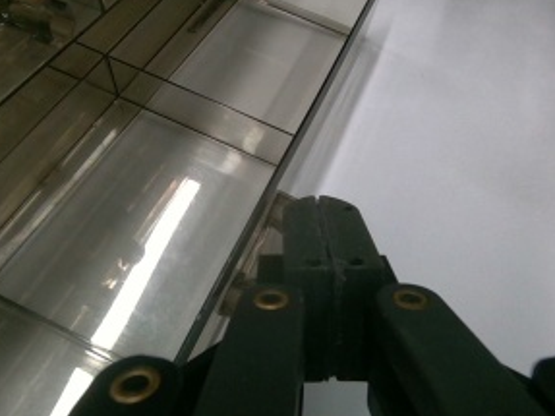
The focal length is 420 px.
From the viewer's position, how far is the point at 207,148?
13.6 centimetres

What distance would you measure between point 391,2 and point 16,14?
15.7cm

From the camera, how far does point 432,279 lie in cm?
12.1

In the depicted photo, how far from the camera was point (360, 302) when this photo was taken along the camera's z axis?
64mm

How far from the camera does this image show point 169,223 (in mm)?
121

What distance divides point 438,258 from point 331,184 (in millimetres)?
39

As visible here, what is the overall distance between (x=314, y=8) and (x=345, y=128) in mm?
66

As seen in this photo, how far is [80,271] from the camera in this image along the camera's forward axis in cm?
11.1

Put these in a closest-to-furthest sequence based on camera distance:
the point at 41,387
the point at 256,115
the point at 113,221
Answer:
1. the point at 41,387
2. the point at 113,221
3. the point at 256,115

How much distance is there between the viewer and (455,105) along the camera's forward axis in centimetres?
15.8

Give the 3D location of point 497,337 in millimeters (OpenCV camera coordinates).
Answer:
(61, 36, 115)

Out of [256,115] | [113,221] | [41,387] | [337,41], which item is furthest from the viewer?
[337,41]

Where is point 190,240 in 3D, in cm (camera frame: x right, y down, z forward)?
(-2.5, 0.9, 11.9)

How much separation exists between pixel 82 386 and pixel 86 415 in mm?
67

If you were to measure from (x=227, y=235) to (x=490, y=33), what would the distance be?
151mm

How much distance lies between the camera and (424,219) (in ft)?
0.431

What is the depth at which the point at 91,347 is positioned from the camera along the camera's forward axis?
0.102 metres

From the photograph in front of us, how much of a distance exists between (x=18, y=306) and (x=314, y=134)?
0.101m

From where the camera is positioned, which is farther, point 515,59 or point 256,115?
point 515,59

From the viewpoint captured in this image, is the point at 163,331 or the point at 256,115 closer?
the point at 163,331

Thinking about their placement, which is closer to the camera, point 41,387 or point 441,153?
point 41,387

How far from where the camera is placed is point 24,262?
11.1 cm

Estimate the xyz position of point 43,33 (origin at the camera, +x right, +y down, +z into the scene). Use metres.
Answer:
(-0.048, -0.036, 0.084)
